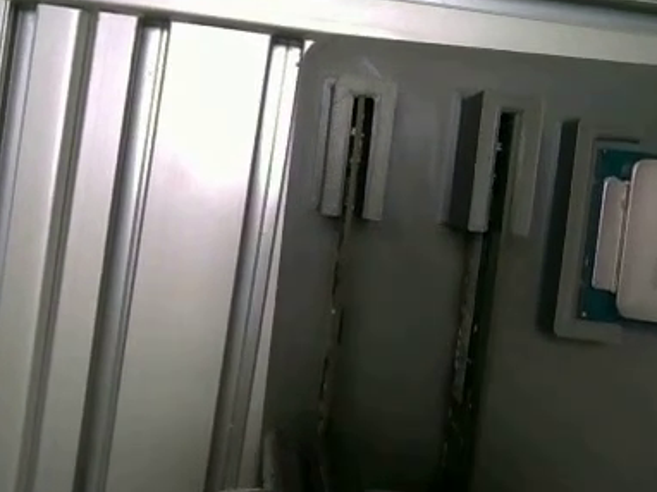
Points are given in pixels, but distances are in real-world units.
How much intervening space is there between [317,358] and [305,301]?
0.02m

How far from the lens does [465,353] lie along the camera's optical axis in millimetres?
192

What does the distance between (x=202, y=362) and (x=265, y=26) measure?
0.334ft

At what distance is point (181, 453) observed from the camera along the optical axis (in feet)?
0.68

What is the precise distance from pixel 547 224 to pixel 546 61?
0.04 m

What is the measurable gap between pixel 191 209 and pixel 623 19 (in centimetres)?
13.8

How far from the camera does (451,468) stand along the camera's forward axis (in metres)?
0.20

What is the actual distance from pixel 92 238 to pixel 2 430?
0.219 ft

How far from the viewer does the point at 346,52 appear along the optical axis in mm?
187

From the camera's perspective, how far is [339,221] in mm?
186

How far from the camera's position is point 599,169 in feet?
0.60

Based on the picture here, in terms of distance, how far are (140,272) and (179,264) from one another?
12mm

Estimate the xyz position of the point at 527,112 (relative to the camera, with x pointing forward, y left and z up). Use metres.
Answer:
(0.170, -0.048, 0.033)

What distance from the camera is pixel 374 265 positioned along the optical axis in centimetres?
19.1

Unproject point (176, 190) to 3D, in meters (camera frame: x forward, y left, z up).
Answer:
(0.200, 0.046, 0.017)

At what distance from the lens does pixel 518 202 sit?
0.17 metres

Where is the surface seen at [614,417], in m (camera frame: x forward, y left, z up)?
(0.198, -0.078, -0.047)

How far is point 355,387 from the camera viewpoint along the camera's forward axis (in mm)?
194
